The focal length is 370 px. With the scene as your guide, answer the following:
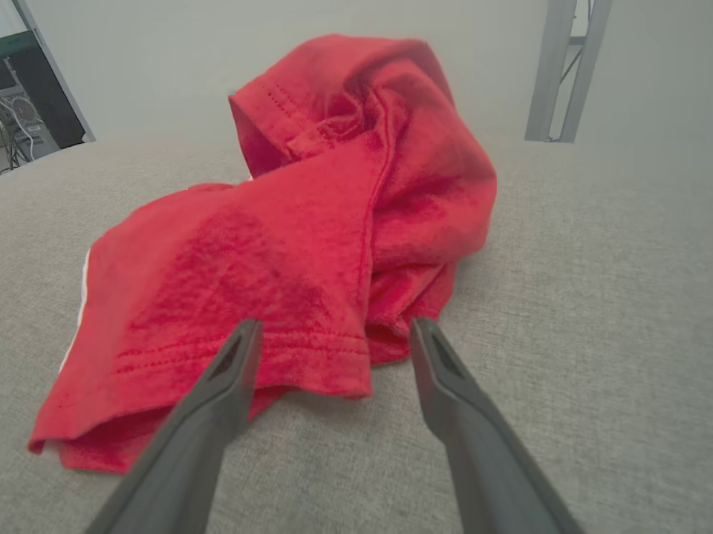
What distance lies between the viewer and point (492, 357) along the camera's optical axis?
0.139m

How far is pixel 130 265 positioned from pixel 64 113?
4.835 feet

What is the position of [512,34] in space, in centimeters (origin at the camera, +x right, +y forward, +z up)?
(21.3, 51.1, 32.0)

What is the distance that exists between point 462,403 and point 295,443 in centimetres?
7.0

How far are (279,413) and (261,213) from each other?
0.071 meters

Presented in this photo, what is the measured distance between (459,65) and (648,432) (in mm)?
566

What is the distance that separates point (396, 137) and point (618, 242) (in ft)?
0.432

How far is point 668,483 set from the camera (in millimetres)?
104

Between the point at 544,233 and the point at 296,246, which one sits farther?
the point at 544,233

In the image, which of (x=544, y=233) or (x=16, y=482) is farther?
(x=544, y=233)

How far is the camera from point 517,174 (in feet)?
0.837

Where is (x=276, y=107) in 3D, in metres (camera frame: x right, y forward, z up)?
(-0.033, 0.151, 0.066)

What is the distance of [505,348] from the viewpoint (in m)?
0.142

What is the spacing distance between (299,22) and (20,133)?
1.141m

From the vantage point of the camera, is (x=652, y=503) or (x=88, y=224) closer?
(x=652, y=503)

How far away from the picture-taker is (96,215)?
0.264 meters

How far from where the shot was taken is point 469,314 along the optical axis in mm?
155

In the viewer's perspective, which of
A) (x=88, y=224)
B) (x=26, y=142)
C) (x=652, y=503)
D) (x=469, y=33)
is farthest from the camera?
(x=26, y=142)

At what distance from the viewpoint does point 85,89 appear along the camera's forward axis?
0.789m

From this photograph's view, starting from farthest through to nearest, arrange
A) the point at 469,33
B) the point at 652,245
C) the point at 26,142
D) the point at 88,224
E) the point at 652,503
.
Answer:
the point at 26,142
the point at 469,33
the point at 88,224
the point at 652,245
the point at 652,503

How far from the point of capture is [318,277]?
109 millimetres

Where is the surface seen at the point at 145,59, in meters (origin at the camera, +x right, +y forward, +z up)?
(-0.424, 0.698, 0.418)

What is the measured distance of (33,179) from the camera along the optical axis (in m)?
0.371
